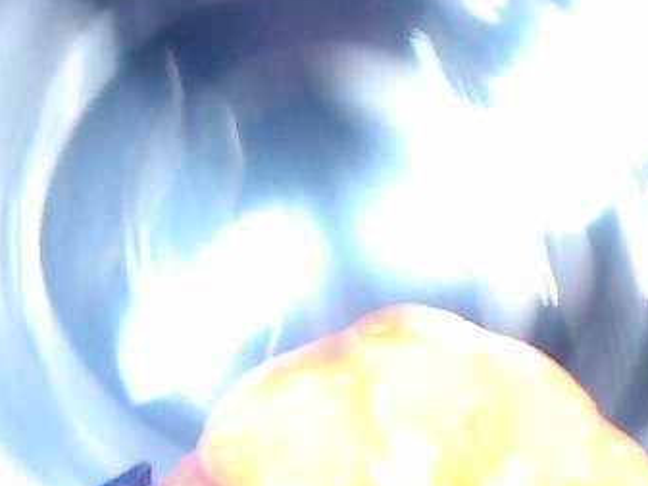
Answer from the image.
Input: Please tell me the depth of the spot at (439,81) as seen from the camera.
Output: 295 mm
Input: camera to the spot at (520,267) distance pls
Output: 302 mm
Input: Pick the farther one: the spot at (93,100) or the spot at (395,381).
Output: The spot at (93,100)
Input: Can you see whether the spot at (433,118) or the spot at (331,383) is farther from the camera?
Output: The spot at (433,118)
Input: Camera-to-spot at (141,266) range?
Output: 291 mm
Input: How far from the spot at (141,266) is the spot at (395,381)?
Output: 200 mm
